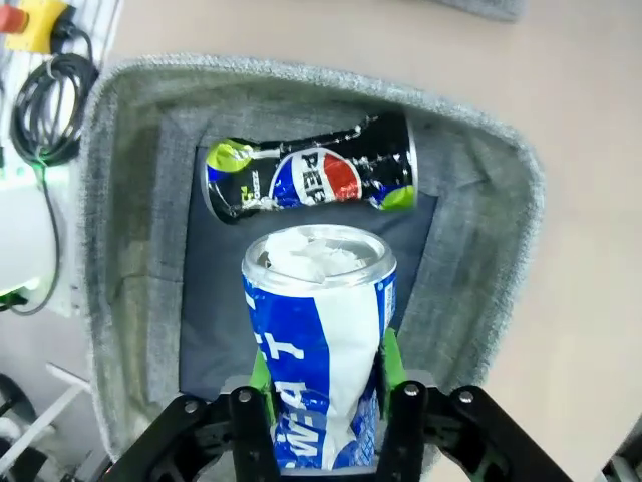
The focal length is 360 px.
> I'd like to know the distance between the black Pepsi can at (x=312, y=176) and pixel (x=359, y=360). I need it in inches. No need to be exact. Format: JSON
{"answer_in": 4}
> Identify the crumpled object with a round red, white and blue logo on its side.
It is a crushed Pepsi can.
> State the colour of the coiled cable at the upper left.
Black.
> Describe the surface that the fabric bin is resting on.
The bin is resting on a plain, light beige surface.
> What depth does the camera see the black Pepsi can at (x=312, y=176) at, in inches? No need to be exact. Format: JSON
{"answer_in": 7}
